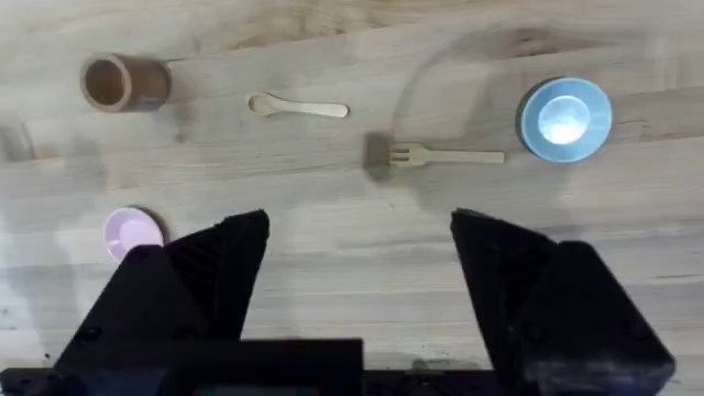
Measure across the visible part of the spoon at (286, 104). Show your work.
True size ≈ 11.0 cm
Opposite edges: (247, 104), (347, 106)
Size in the image = √((347 - 247)² + (106 - 104)²) = 100 px
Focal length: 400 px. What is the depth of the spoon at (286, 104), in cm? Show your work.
Distance = focal length · true size / size in the image = 400 · 11.0 / 100 = 44.0 cm
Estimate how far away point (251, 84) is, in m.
0.43
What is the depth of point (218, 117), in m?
0.44
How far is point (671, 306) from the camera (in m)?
0.41
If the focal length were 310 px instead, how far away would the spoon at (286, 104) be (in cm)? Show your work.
Distance = focal length · true size / size in the image = 310 · 11.0 / 100 = 34.1 cm
